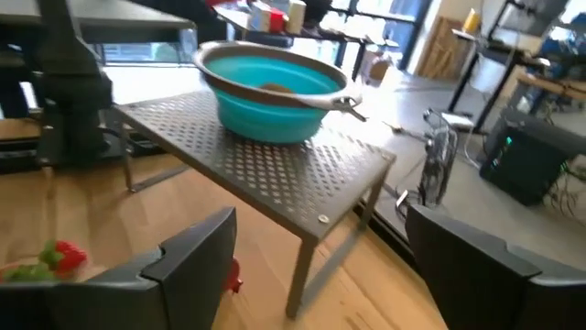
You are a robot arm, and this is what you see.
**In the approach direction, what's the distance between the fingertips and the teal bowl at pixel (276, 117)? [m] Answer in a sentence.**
Depth-wise, along the approach, the teal bowl at pixel (276, 117) lies in front of the fingers by 0.222 m.

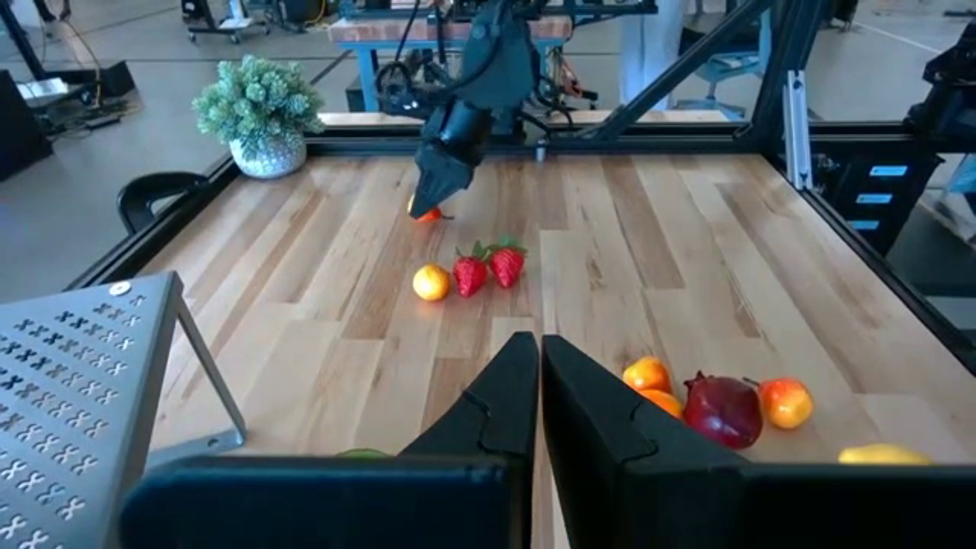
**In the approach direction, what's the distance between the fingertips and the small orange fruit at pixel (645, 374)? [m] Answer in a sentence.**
Depth-wise, along the approach, the small orange fruit at pixel (645, 374) lies in front of the fingers by 0.201 m.

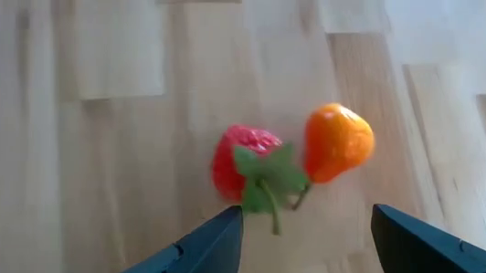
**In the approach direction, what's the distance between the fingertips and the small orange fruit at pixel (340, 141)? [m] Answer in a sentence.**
Depth-wise, along the approach, the small orange fruit at pixel (340, 141) lies in front of the fingers by 0.023 m.

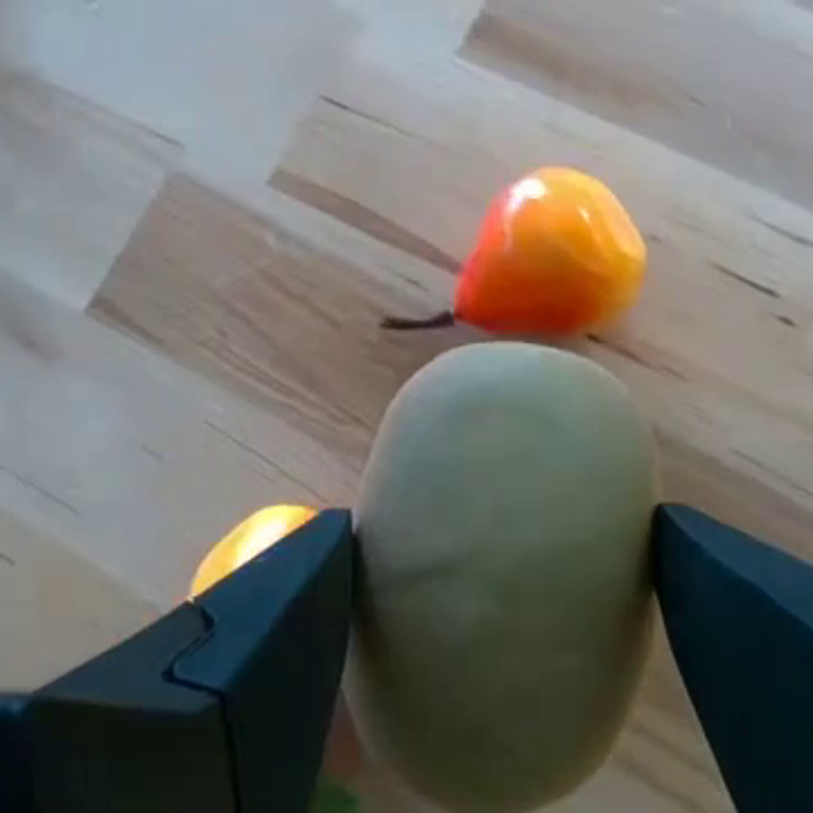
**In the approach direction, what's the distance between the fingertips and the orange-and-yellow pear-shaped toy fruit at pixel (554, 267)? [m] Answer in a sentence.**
Depth-wise, along the approach, the orange-and-yellow pear-shaped toy fruit at pixel (554, 267) lies in front of the fingers by 0.023 m.

